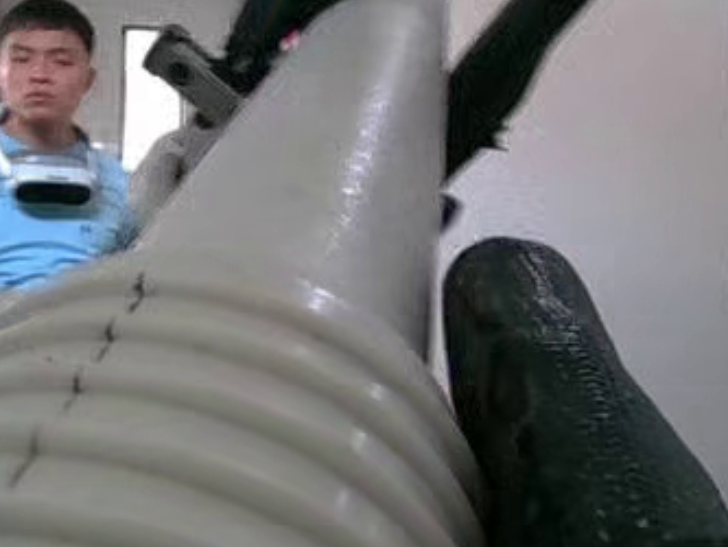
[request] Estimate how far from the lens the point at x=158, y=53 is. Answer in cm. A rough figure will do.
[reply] 23cm
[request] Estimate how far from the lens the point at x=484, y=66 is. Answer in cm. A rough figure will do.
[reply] 20cm
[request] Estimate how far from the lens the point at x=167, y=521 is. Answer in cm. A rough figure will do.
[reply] 6cm
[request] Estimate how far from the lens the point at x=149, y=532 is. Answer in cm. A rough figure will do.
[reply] 6cm
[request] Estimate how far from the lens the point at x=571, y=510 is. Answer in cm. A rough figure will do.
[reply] 7cm
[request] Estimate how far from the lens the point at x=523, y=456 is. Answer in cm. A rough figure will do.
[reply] 7cm
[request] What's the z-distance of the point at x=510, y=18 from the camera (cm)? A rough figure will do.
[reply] 20cm
